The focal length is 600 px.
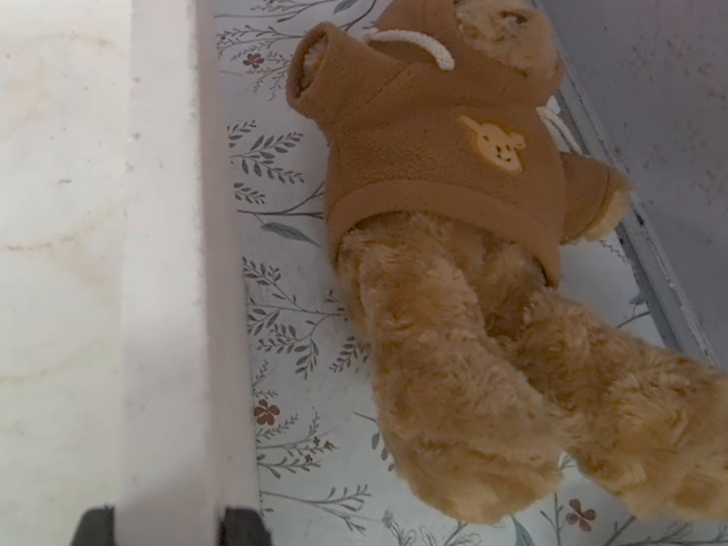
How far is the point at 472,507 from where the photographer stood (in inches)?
10.34

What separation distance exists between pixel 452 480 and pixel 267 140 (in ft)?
0.836

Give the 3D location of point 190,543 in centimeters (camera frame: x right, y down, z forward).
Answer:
(-2.4, 3.4, 8.1)

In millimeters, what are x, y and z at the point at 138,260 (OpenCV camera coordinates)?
(-37, -2, 94)

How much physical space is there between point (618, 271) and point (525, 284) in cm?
10.8

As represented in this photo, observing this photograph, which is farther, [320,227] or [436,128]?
[320,227]

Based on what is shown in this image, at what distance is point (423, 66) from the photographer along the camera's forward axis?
35.2 centimetres

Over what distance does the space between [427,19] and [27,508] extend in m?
0.328

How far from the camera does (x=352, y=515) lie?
35.5cm

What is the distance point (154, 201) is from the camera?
9.8 centimetres

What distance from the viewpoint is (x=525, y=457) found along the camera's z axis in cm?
25.2

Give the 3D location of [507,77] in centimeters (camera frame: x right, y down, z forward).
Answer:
(7.2, -10.0, 35.6)

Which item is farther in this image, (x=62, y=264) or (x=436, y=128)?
(x=436, y=128)

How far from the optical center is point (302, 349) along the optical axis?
1.252 feet

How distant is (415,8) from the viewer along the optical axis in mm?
373

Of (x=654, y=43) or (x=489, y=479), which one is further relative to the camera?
(x=654, y=43)

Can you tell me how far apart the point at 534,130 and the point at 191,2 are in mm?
287

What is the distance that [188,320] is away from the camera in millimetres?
91

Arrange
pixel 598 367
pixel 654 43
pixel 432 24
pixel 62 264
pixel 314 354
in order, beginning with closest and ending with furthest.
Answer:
pixel 62 264 < pixel 598 367 < pixel 432 24 < pixel 314 354 < pixel 654 43

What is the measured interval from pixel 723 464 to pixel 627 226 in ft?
0.712

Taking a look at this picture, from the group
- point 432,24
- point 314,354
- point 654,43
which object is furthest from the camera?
point 654,43

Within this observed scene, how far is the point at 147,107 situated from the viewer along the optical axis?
10.5 cm

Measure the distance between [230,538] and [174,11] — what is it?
9.0 cm
